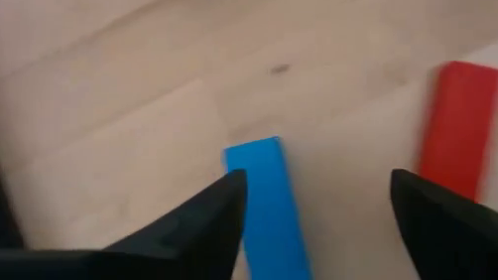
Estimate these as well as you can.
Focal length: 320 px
The gap from the gripper tips to the red block located at <469, 83> is around 0.079 metres.
For the fingers to point right at the blue block located at <274, 240>, the wrist-cam view says move down.
Relative to the end effector, the blue block located at <274, 240> falls on the left.
In the gripper's forward direction, the gap from the tips to the blue block located at <274, 240> measures 0.012 metres.
